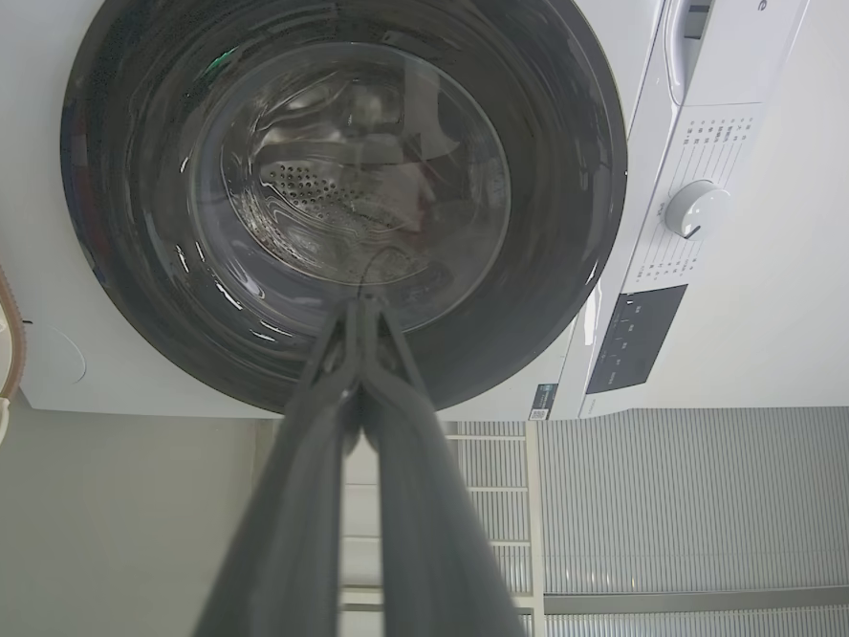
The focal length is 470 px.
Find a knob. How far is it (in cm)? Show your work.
Position in the image: (695, 209)
Opposite edges: (678, 234), (711, 181)
Span in the image = √((711 - 678)² + (234 - 181)²) = 62 px
Actual span ≈ 5.7 cm
Depth = focal length · actual span / span in the image = 470 · 5.7 / 62 = 43.2 cm
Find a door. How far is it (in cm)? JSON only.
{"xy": [136, 264], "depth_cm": 44.1}
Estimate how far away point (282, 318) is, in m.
0.53
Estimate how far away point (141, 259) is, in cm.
44.0
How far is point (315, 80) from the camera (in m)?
0.42
